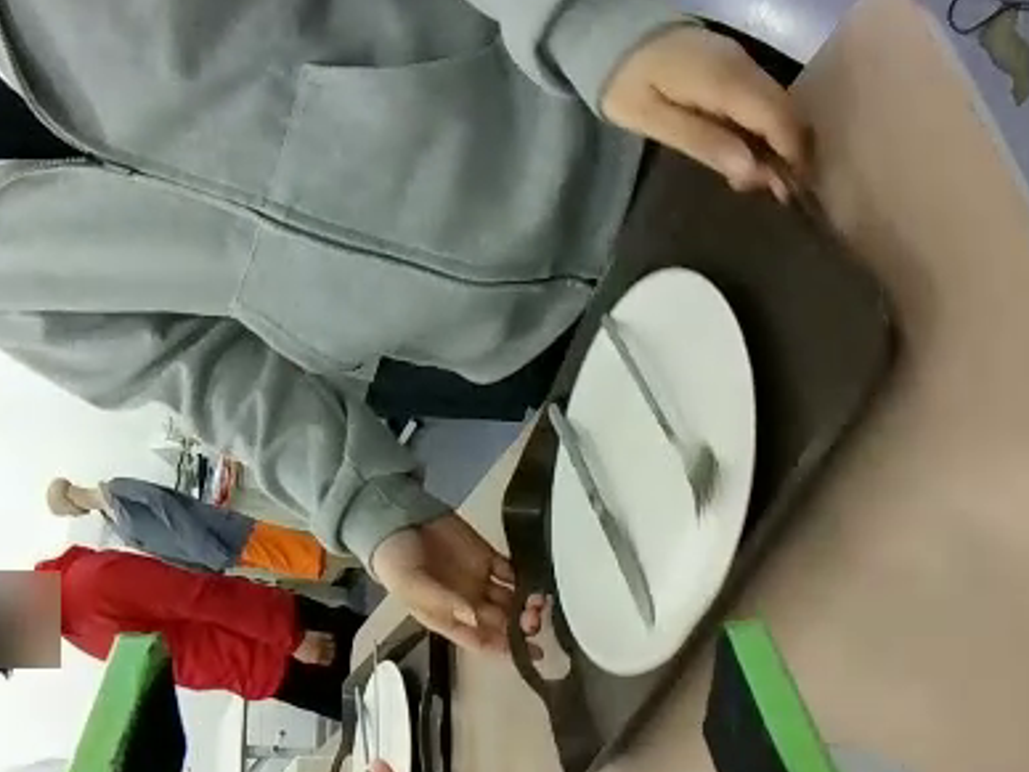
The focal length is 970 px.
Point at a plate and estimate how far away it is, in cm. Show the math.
Position in the image: (674, 317)
Opposite edges: (619, 675), (689, 272)
Apparent span = sqrt((689 - 619)^2 + (675 - 272)^2) = 409 px
Real span ≈ 24.4 cm
Distance from the camera = focal length * real span / apparent span = 970 * 24.4 / 409 = 57.9 cm
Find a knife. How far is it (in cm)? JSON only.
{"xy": [613, 534], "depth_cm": 59.3}
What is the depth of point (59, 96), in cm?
55.0
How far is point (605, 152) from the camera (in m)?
0.70
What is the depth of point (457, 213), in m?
0.66
